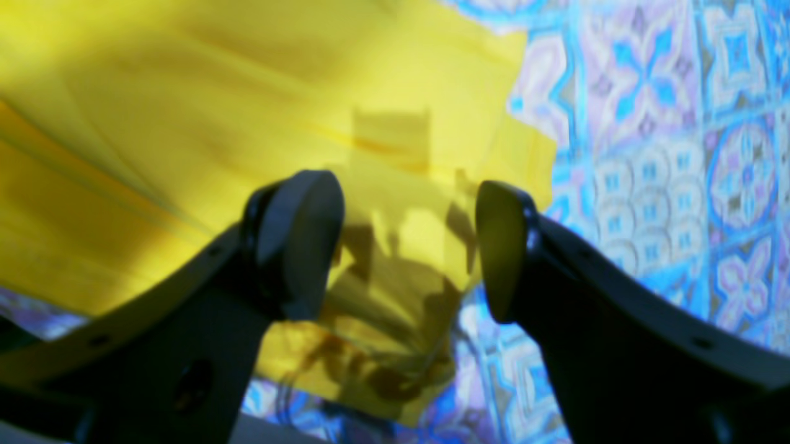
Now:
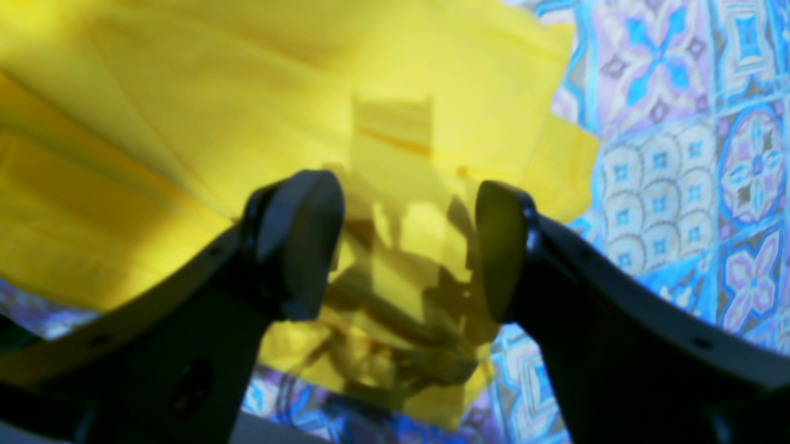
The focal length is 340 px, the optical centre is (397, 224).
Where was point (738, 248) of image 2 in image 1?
[729, 254]
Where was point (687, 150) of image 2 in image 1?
[675, 162]
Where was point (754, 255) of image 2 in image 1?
[746, 260]
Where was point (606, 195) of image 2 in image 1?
[598, 204]
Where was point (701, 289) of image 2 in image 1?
[693, 293]
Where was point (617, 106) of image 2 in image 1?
[606, 122]
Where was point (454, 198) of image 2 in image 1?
[452, 204]
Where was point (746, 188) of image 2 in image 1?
[736, 197]
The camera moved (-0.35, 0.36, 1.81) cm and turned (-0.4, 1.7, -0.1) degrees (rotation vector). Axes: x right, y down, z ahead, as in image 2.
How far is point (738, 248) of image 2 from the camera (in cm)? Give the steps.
Same point in image 1: (729, 254)
Lens distortion: small
Corrected for the turn = (729, 254) rotated by (0.4, -1.7, 0.1) degrees = (710, 251)
Shift in x = 710 − 738 = -28 px
Pixels from centre = 710 − 397 = 313 px
Depth = (focal length × move right − pixels from centre × move ahead) ÷ shift = (340 × (-0.35) − 313 × 1.81) ÷ (-28) = (-119 − 566.53) ÷ (-28) = -685.53 ÷ (-28) = 24.5 cm
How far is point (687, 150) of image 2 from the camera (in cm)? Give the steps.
Same point in image 1: (675, 162)
Lens distortion: small
Corrected for the turn = (675, 162) rotated by (0.4, -1.7, 0.1) degrees = (659, 161)
Shift in x = 659 − 687 = -28 px
Pixels from centre = 659 − 397 = 262 px
Depth = (focal length × move right − pixels from centre × move ahead) ÷ shift = (340 × (-0.35) − 262 × 1.81) ÷ (-28) = (-119 − 474.22) ÷ (-28) = -593.22 ÷ (-28) = 21.2 cm
